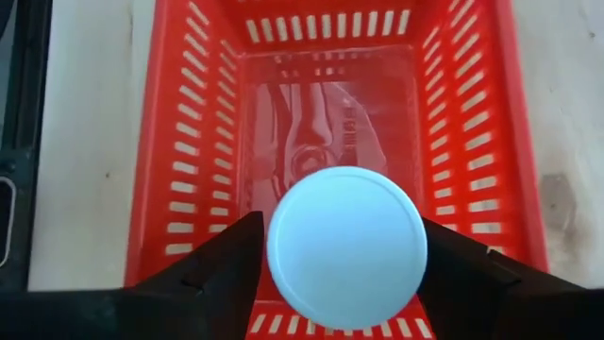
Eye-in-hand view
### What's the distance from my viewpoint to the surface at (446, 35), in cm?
Approximately 12.4 cm.

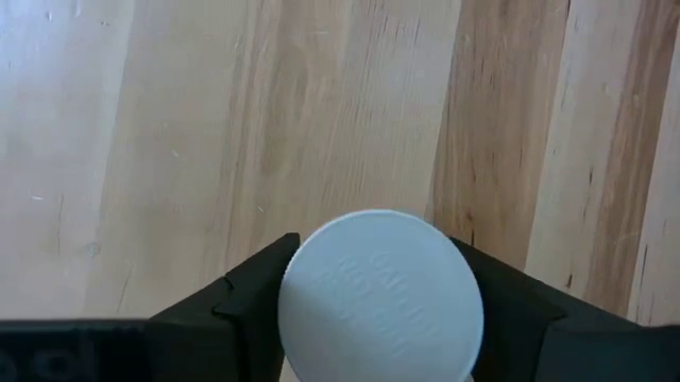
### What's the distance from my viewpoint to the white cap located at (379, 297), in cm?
Approximately 7.6 cm.

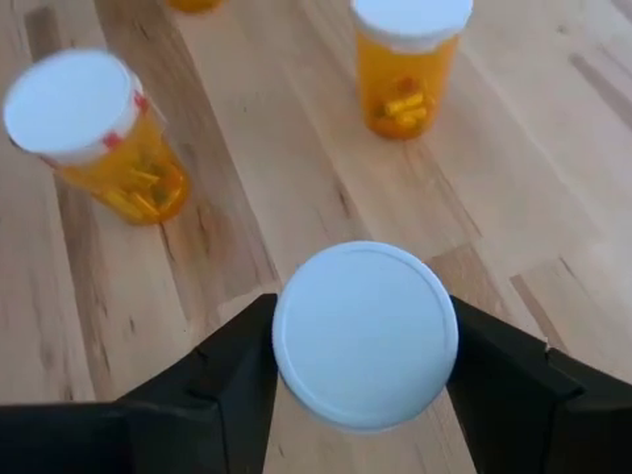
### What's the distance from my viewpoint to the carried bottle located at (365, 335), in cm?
Approximately 7.9 cm.

